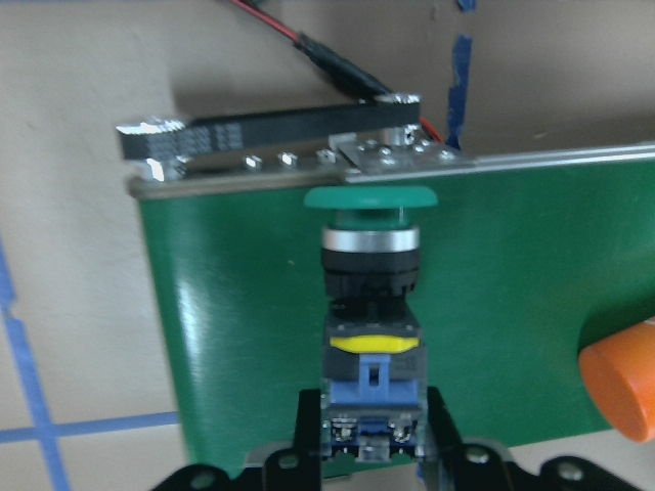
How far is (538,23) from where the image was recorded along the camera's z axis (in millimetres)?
243

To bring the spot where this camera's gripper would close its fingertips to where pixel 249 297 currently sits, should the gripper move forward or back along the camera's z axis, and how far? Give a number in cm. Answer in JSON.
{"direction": "forward", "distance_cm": 2.9}

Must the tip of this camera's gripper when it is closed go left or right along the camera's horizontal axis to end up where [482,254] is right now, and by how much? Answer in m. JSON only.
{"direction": "right", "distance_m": 0.052}

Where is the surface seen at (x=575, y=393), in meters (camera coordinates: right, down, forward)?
(0.122, 0.073, 0.236)

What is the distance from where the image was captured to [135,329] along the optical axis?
0.886 ft

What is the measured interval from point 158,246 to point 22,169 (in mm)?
107

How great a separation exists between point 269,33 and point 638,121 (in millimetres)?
214

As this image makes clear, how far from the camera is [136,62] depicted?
22.0 centimetres

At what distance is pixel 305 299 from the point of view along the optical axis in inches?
7.61

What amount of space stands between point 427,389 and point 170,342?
10.4 cm

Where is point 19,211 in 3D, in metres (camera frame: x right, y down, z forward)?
(-0.154, -0.018, 0.236)

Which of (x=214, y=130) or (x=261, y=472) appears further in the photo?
(x=214, y=130)

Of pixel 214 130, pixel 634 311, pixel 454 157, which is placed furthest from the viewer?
pixel 634 311

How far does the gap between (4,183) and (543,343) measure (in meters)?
0.269

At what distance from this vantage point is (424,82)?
24.4cm

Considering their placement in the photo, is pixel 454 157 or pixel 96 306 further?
pixel 96 306

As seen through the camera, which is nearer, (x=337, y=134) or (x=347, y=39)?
(x=337, y=134)

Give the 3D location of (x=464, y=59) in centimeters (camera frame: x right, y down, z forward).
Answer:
(6.9, -9.6, 24.3)

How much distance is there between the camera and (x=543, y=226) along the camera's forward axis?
0.653 feet

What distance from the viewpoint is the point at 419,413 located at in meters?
0.136

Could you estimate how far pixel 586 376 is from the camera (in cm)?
22.9

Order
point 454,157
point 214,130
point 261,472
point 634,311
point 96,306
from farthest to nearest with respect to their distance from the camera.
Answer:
1. point 96,306
2. point 634,311
3. point 454,157
4. point 214,130
5. point 261,472

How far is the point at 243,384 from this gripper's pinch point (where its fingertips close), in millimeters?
65

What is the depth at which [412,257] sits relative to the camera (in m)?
0.148

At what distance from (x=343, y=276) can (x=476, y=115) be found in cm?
15.3

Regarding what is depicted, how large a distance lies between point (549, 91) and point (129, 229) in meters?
0.236

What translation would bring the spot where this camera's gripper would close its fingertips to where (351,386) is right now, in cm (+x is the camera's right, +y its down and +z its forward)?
(-0.6, -1.7, -2.1)
